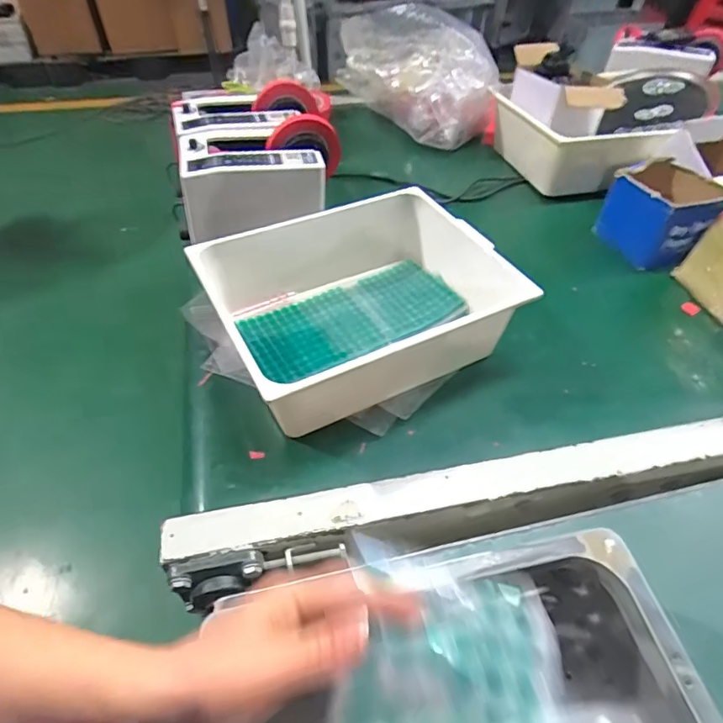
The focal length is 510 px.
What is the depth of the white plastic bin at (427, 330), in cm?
67.8
